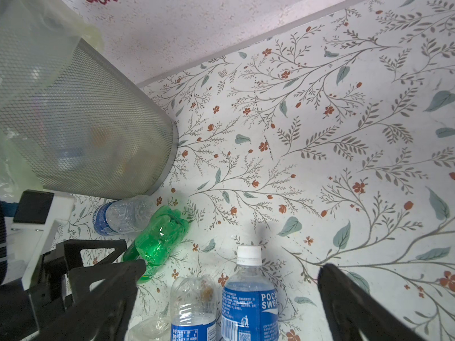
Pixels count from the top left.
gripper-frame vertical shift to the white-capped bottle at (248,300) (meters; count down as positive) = 0.120
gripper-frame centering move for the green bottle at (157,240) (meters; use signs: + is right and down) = (-0.117, 0.151)
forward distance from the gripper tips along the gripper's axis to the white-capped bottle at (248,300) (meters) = 0.060
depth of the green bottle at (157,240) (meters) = 0.311
